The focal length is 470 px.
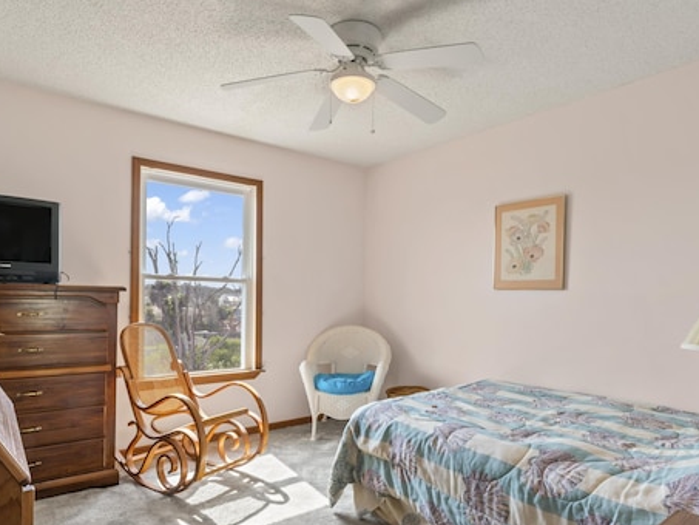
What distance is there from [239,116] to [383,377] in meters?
2.40

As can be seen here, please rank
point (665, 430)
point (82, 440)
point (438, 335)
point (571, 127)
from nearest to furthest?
point (665, 430) → point (82, 440) → point (571, 127) → point (438, 335)

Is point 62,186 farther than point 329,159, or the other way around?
point 329,159

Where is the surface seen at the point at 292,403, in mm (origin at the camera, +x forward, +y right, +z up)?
(4373, -539, -1331)

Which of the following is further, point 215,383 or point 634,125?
point 215,383

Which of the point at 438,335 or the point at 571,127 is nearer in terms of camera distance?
the point at 571,127

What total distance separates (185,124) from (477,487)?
3.32 meters

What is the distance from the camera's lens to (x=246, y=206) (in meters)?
4.23

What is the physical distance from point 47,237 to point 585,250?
352 centimetres

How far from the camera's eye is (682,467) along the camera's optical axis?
1.64 meters

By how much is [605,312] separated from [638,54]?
1.54 meters

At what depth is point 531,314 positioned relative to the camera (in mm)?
3509

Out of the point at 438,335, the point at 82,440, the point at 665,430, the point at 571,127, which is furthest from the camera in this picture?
the point at 438,335

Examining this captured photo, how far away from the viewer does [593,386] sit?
3.14m

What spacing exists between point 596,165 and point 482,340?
1.53 meters

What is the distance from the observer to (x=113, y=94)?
324 cm

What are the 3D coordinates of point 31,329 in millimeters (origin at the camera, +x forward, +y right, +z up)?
(2676, -1844, -391)

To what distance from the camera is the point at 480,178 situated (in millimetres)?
3923

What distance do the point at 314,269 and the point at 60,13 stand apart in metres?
2.80

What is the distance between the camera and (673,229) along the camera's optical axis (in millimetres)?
2868

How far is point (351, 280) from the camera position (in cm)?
484

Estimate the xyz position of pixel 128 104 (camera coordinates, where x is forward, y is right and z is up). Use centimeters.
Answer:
(339, -158, 113)

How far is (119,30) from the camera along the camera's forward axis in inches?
96.2
